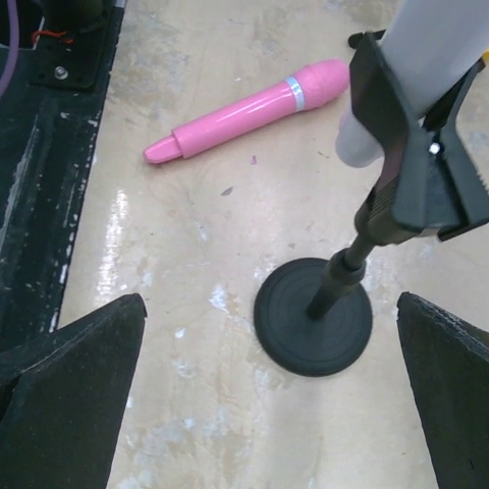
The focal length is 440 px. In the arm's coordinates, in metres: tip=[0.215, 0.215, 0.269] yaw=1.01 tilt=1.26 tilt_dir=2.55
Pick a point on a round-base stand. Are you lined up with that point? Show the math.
Round-base stand: pixel (314, 346)
Going straight down, the gripper lands at: (241, 408)
Gap right in the image ≈ 0.062 m
Gap up in the image ≈ 0.051 m
Image right, in the arm's axes = (cos(yaw), sin(yaw)) = (cos(1.01), sin(1.01)) = (0.532, 0.847)
Image up, in the arm's axes = (-sin(yaw), cos(yaw)) = (-0.847, 0.532)
Move = gap right × image right + gap up × image up = 0.062 × (0.532, 0.847) + 0.051 × (-0.847, 0.532) = (-0.010, 0.080) m
Target = tip + move = (0.215, 0.215) + (-0.010, 0.080) = (0.205, 0.295) m
Distance to move = √((-0.010)² + 0.080²) = 0.081 m
Lined up (within 0.02 m)? 0.081 ≥ 0.02, so no
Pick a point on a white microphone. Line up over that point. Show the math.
White microphone: pixel (443, 31)
Going straight down, the gripper lands at: (241, 408)
Gap right in the image ≈ 0.051 m
Gap up in the image ≈ 0.084 m
Image right, in the arm's axes = (cos(yaw), sin(yaw)) = (cos(1.01), sin(1.01)) = (0.532, 0.847)
Image up, in the arm's axes = (-sin(yaw), cos(yaw)) = (-0.847, 0.532)
Move = gap right × image right + gap up × image up = 0.051 × (0.532, 0.847) + 0.084 × (-0.847, 0.532) = (-0.044, 0.088) m
Target = tip + move = (0.215, 0.215) + (-0.044, 0.088) = (0.171, 0.303) m
Distance to move = √((-0.044)² + 0.088²) = 0.098 m
Lined up already (within 0.02 m)? 0.098 ≥ 0.02, so no
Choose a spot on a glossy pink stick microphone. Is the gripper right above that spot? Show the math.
Glossy pink stick microphone: pixel (314, 86)
Going straight down, the gripper lands at: (241, 408)
Gap right in the image ≈ 0.065 m
Gap up in the image ≈ 0.316 m
Image right, in the arm's axes = (cos(yaw), sin(yaw)) = (cos(1.01), sin(1.01)) = (0.532, 0.847)
Image up, in the arm's axes = (-sin(yaw), cos(yaw)) = (-0.847, 0.532)
Move = gap right × image right + gap up × image up = 0.065 × (0.532, 0.847) + 0.316 × (-0.847, 0.532) = (-0.233, 0.223) m
Target = tip + move = (0.215, 0.215) + (-0.233, 0.223) = (-0.018, 0.438) m
Distance to move = √((-0.233)² + 0.223²) = 0.323 m
Lined up (within 0.02 m)? 0.323 ≥ 0.02, so no
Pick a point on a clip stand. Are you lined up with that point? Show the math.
Clip stand: pixel (428, 199)
Going straight down, the gripper lands at: (241, 408)
Gap right in the image ≈ 0.056 m
Gap up in the image ≈ 0.045 m
Image right, in the arm's axes = (cos(yaw), sin(yaw)) = (cos(1.01), sin(1.01)) = (0.532, 0.847)
Image up, in the arm's axes = (-sin(yaw), cos(yaw)) = (-0.847, 0.532)
Move = gap right × image right + gap up × image up = 0.056 × (0.532, 0.847) + 0.045 × (-0.847, 0.532) = (-0.008, 0.071) m
Target = tip + move = (0.215, 0.215) + (-0.008, 0.071) = (0.207, 0.286) m
Distance to move = √((-0.008)² + 0.071²) = 0.071 m
Lined up (within 0.02 m)? 0.071 ≥ 0.02, so no
